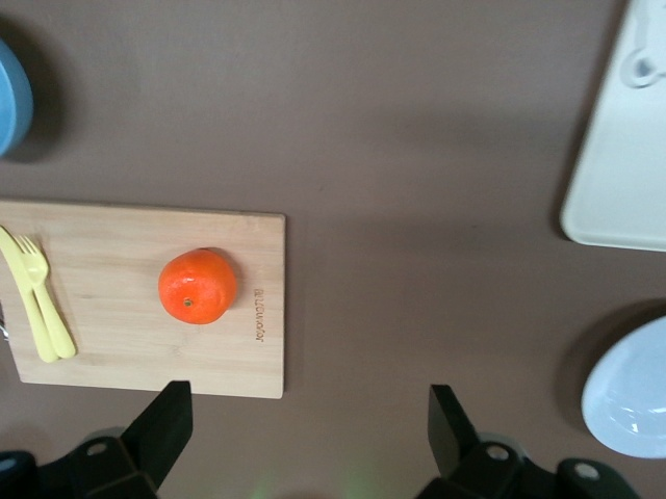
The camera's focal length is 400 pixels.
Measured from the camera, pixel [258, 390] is 19.8 inches away.
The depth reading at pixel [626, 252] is 17.3 inches.
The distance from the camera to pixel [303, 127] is 15.5 inches.
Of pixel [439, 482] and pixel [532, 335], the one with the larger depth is pixel [532, 335].
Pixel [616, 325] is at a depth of 18.8 inches.
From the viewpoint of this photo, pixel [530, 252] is 17.4 inches away.
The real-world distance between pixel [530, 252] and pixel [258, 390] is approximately 14.2 inches.
